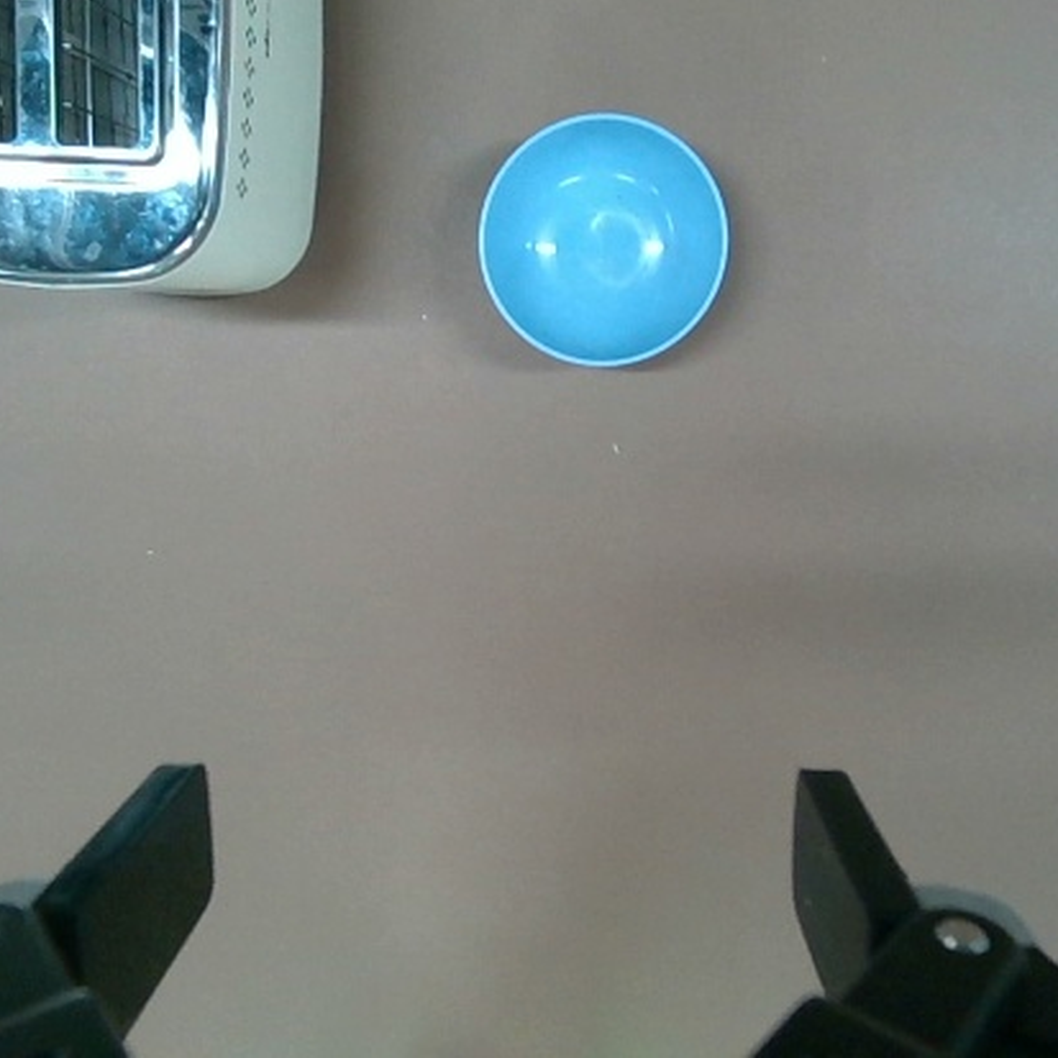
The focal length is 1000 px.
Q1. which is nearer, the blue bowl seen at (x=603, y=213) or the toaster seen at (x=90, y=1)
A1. The toaster.

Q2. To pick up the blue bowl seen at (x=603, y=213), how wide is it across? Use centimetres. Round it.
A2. About 14 centimetres.

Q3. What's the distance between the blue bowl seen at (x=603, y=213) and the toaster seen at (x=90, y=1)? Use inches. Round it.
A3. About 11 inches.

